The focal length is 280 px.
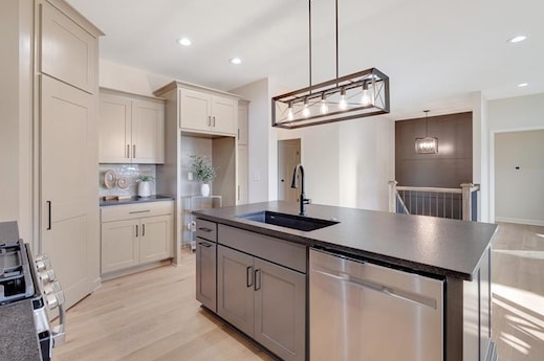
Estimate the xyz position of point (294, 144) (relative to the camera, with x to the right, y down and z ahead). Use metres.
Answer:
(0.48, -0.82, 6.28)

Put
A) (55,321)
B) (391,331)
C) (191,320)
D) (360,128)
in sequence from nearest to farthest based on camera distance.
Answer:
(391,331), (55,321), (191,320), (360,128)

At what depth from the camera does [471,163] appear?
22.4ft

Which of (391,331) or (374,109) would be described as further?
(374,109)

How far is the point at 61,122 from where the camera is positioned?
7.34 ft

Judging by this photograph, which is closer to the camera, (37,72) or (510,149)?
(37,72)

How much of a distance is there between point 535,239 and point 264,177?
5.03 m

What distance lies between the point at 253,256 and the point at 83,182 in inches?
72.1

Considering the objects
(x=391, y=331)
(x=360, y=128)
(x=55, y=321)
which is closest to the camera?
(x=391, y=331)

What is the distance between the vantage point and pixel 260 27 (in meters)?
2.71

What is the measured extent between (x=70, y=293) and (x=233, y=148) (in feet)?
8.84

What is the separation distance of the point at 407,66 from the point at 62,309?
14.4ft

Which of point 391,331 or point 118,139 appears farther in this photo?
point 118,139

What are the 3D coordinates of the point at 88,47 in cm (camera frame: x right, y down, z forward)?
(-178, -129, 252)

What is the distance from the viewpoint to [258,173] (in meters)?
4.31

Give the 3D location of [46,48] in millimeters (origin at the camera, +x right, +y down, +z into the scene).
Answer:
(-1813, -1062, 2064)

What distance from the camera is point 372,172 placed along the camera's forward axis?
7.04 metres

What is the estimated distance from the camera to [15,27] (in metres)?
1.83

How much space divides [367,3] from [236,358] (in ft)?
9.72

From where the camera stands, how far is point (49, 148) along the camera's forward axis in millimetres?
2131

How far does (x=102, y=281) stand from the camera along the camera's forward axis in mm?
3018

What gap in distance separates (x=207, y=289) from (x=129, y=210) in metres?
1.55

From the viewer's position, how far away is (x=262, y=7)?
2.38 meters
